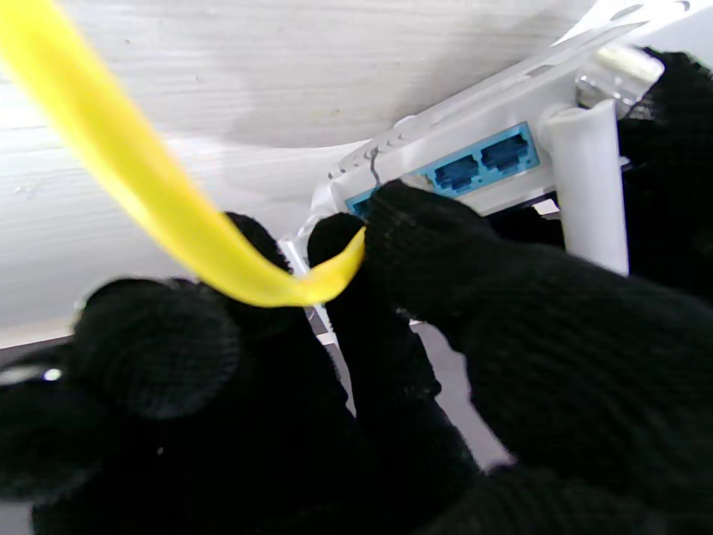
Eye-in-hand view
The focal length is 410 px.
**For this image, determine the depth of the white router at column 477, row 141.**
About 115mm

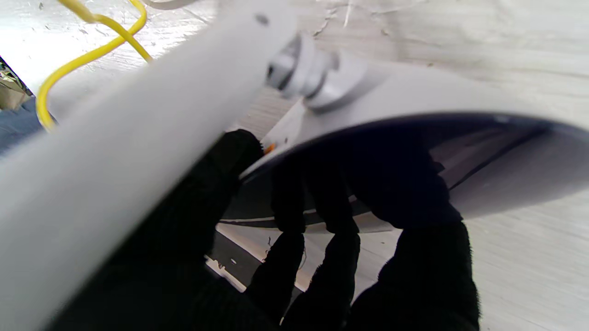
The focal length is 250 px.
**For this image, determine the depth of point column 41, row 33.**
About 315mm

